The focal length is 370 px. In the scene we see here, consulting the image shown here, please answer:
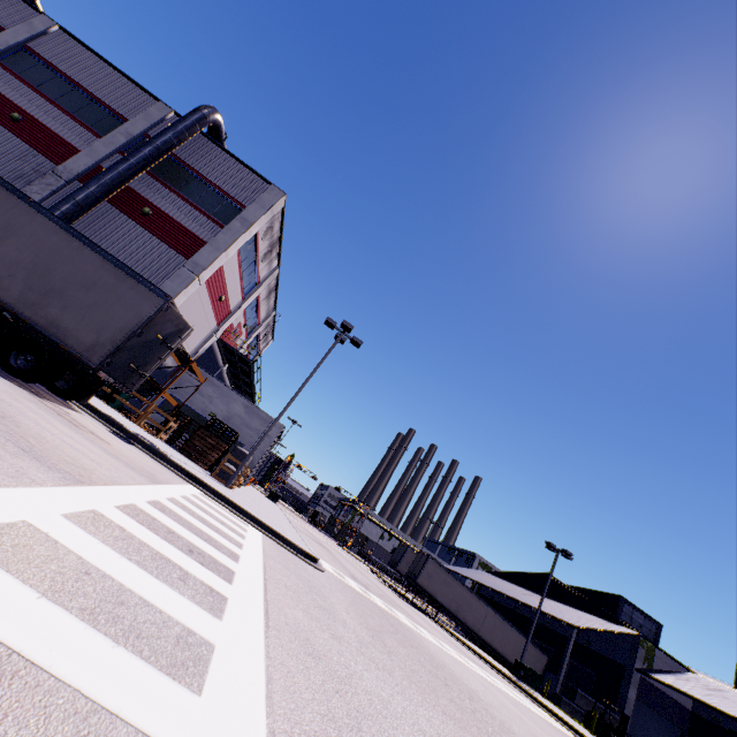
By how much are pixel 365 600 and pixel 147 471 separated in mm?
9094

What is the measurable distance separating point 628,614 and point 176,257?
153ft

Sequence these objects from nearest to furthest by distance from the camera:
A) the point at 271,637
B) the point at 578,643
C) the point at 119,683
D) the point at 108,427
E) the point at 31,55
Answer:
1. the point at 119,683
2. the point at 271,637
3. the point at 108,427
4. the point at 31,55
5. the point at 578,643

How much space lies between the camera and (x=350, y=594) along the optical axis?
12.2m

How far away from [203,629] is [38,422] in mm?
5650

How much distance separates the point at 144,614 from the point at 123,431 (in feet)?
37.9

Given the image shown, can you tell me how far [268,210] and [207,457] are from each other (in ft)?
49.0

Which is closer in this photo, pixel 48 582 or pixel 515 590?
pixel 48 582

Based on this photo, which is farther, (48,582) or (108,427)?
(108,427)

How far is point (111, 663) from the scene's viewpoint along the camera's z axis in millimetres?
2127

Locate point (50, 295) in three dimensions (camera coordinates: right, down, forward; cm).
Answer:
(-867, -199, 1003)

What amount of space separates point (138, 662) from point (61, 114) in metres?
28.0

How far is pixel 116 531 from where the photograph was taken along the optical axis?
409 centimetres

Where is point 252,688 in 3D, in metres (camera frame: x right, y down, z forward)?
(-0.90, 2.49, 2.87)

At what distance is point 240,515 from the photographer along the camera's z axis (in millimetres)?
12289

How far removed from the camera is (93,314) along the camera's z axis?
10141 millimetres

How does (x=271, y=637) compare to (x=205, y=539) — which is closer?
(x=271, y=637)

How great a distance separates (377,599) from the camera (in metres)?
16.9

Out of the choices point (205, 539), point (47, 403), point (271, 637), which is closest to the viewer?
point (271, 637)

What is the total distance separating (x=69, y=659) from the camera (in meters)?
1.96

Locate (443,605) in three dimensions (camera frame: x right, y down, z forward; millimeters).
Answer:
(7094, 22256, 34656)

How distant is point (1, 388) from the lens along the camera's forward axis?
715 centimetres

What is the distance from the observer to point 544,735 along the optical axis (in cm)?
1074
